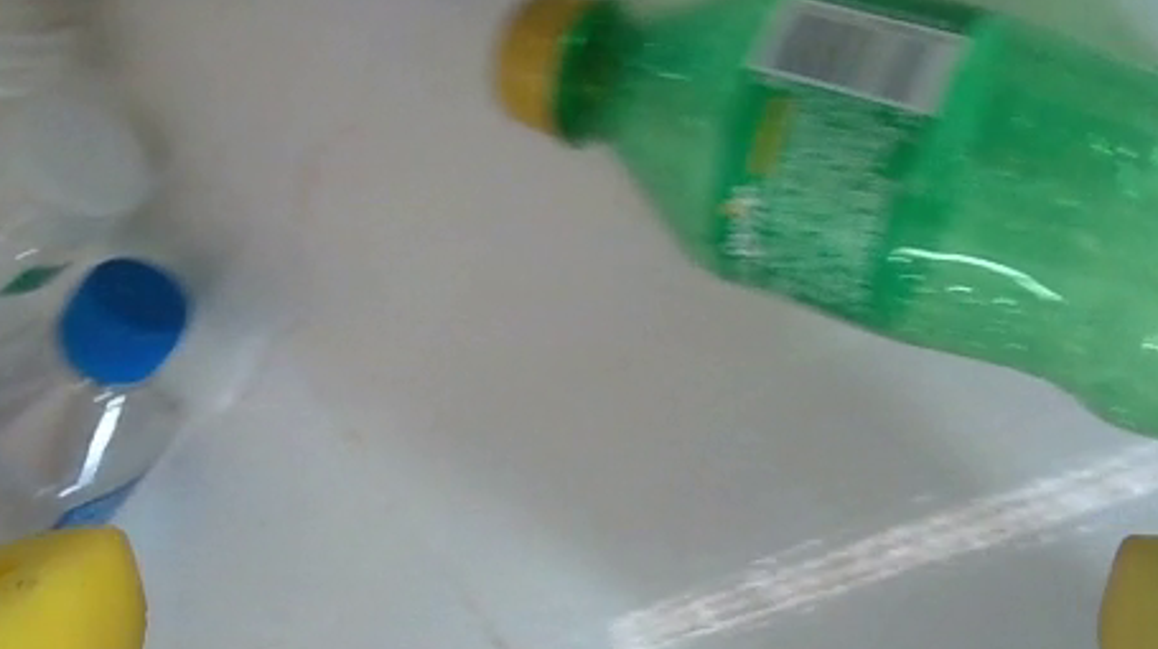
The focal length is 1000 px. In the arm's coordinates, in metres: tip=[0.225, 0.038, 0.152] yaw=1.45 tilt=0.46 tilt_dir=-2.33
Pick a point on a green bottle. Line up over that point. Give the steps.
Green bottle: pixel (996, 225)
Where the gripper would land: (811, 324)
Offset right in the image ≈ 0.029 m
Offset up in the image ≈ 0.023 m
Image right, in the arm's axes = (cos(yaw), sin(yaw)) = (cos(1.45), sin(1.45)) = (0.121, 0.993)
Image up, in the arm's axes = (-sin(yaw), cos(yaw)) = (-0.993, 0.121)
Move = offset right × image right + offset up × image up = 0.029 × (0.121, 0.993) + 0.023 × (-0.993, 0.121) = (-0.019, 0.032) m
Goal = tip + move = (0.225, 0.038) + (-0.019, 0.032) = (0.206, 0.070) m
Distance to move = √((-0.019)² + 0.032²) = 0.037 m
Lined up before moving (within 0.02 m)? 0.037 ≥ 0.02, so no
